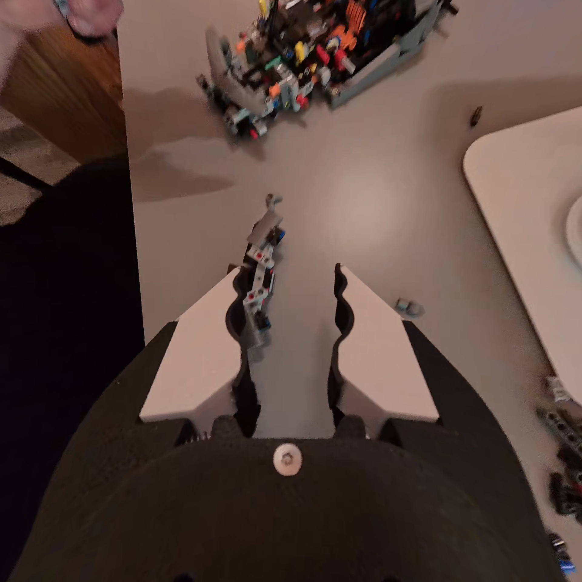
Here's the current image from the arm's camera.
(1) What distance separates point (339, 288) from the camera? A rough figure will do. Say it as you would aloud.
Solution: twelve centimetres
(2) does point (48, 41) exceed 20 centimetres in distance from the camera
True or false?
Solution: true
(3) How far off is point (212, 472) from whoever took this picture? A rough figure will do. Say it as you would aloud.
Solution: five centimetres
(4) Give an estimate of the distance between point (540, 162) and point (508, 481). A rough figure will do. Say it as you would aloud.
Solution: twenty-six centimetres
(5) What is the distance between the camera and point (540, 162)? A rough figure will do. Say it as you would aloud.
Solution: twenty centimetres
